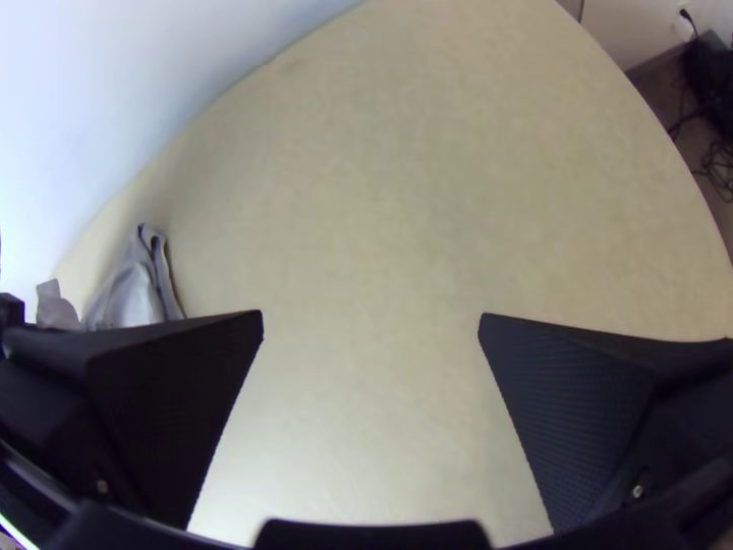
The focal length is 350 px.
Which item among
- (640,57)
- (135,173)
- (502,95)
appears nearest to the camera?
(502,95)

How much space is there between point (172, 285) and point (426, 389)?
33.8 cm

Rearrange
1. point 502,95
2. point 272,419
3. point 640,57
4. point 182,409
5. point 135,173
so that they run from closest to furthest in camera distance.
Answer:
1. point 182,409
2. point 502,95
3. point 272,419
4. point 135,173
5. point 640,57

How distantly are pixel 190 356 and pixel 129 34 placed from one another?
44.5cm

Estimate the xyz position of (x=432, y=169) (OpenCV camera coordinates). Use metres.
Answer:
(0.059, -0.093, 0.298)

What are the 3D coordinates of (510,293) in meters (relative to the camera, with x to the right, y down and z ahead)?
(0.116, 0.017, 0.267)

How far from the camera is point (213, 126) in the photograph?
0.410 m

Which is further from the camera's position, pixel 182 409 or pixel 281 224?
pixel 281 224

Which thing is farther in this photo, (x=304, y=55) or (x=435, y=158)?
(x=304, y=55)

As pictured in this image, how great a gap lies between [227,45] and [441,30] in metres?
0.282

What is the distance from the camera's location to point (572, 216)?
0.821 feet

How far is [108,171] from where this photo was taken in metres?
0.468

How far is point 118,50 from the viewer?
11.29 inches

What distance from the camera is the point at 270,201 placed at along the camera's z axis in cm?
36.0

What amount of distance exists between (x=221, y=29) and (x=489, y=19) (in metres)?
0.330

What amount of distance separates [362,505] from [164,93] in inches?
22.59

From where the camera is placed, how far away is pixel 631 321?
225 millimetres

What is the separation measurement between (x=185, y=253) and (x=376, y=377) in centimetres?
28.4

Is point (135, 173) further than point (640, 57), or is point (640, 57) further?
point (640, 57)

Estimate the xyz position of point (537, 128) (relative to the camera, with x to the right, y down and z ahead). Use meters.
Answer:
(0.152, -0.126, 0.263)

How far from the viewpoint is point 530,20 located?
264 mm

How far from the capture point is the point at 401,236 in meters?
0.304

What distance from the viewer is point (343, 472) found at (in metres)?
0.306
